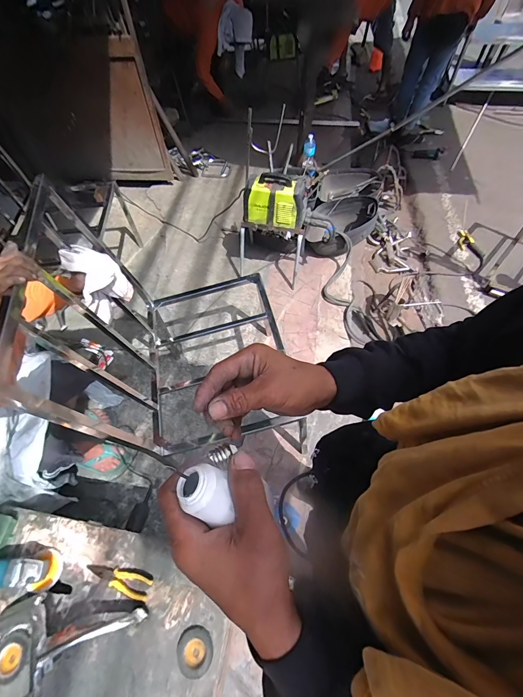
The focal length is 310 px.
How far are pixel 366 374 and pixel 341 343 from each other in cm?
127.2

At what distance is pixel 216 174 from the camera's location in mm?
2211

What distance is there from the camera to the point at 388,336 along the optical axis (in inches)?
67.18

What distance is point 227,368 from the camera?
298mm

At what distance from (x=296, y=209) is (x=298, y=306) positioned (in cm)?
49.7

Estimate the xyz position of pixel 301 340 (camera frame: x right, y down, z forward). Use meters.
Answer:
(0.205, -0.046, 1.597)

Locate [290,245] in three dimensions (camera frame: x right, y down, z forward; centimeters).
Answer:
(17.0, -61.0, 181.0)

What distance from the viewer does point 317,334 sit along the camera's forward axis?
5.274ft

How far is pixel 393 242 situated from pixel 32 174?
7.794 feet

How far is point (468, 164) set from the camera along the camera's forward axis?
85.14 inches

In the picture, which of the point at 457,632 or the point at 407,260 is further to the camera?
the point at 407,260

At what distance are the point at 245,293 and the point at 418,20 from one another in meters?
1.817

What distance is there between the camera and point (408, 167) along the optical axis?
2.181 meters

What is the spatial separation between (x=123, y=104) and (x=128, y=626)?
220.8 centimetres

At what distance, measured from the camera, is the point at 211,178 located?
2.160 metres

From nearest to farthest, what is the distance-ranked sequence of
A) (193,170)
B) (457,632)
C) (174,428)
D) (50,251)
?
(457,632), (50,251), (174,428), (193,170)

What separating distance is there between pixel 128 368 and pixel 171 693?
1198mm

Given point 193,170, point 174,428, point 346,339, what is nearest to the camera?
point 174,428

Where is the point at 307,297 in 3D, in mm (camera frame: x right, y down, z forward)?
(257, -286, 1733)

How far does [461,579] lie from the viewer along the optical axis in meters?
0.173

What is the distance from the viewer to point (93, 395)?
1.378 metres

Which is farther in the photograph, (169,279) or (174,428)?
(169,279)

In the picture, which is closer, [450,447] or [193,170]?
[450,447]
